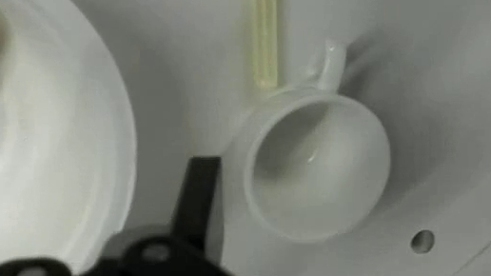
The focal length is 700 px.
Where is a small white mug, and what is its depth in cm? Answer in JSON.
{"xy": [308, 156], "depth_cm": 30.9}
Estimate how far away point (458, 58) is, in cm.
34.0
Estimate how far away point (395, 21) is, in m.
0.323
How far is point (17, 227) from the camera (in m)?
0.272
